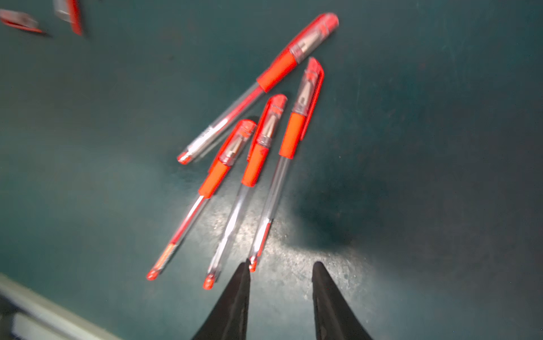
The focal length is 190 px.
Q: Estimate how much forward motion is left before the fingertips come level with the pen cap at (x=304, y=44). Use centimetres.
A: 9 cm along the approach axis.
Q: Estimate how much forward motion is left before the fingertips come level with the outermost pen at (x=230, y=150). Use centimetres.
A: 7 cm along the approach axis.
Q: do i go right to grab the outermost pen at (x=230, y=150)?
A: No.
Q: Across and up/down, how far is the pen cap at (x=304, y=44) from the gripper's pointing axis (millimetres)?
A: You'd move 17 mm to the right and 99 mm up.
